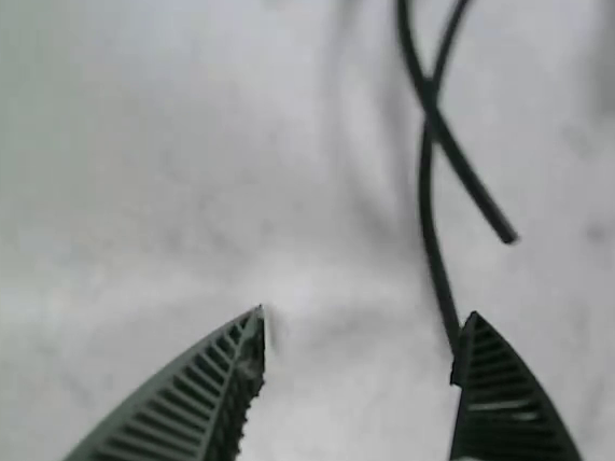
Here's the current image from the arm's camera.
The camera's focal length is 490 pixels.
How much distance separates the camera from the surface at x=360, y=7? Answer: 4.7in
how far away is the surface at x=376, y=366 from the surface at x=360, y=7 Answer: 3.9in
What's the z-distance of the surface at x=189, y=117 from the camera? Answer: 4.8in
Compute the depth of the surface at x=376, y=366 in camera coordinates. Answer: 5.7in
If I'm looking through this camera, how far away is the surface at x=450, y=114? Answer: 5.1in
What is the true 3D distance from the surface at x=450, y=114 to the surface at x=371, y=304? Answer: 2.2in
Is the surface at x=235, y=248 less than 9in from the camera? Answer: Yep
